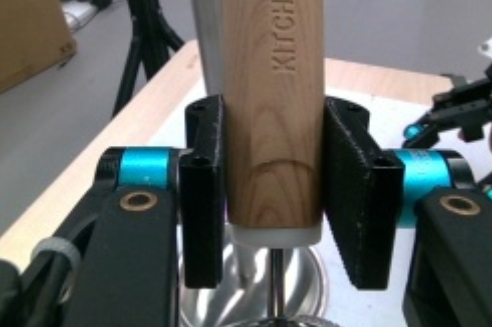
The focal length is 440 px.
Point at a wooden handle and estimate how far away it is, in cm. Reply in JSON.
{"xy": [274, 93], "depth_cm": 9.7}
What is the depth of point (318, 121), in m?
0.101
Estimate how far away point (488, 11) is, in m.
2.096
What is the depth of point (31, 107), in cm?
167.7
